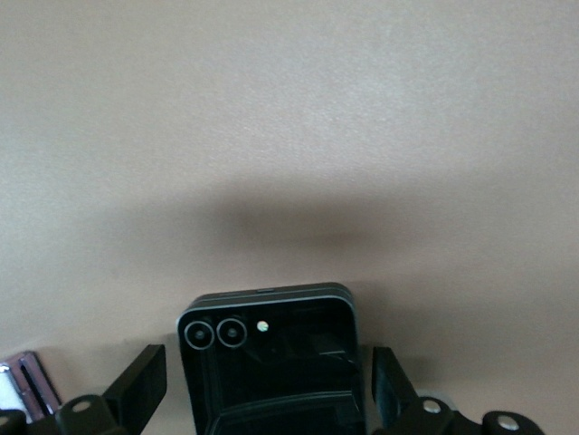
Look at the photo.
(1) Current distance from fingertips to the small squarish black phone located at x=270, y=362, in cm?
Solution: 2.7 cm.
